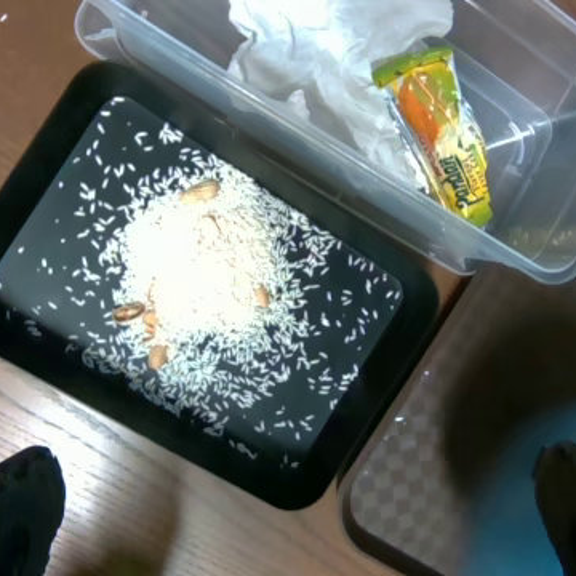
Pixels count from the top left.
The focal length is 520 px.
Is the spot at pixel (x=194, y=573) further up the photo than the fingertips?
No.
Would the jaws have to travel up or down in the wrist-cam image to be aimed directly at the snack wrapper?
Up.
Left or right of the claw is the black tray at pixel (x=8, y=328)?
Left.
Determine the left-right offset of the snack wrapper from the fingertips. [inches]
Right 3.5 inches.
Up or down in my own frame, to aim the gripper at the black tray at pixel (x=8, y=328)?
Down.
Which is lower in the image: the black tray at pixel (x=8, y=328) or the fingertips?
The fingertips.
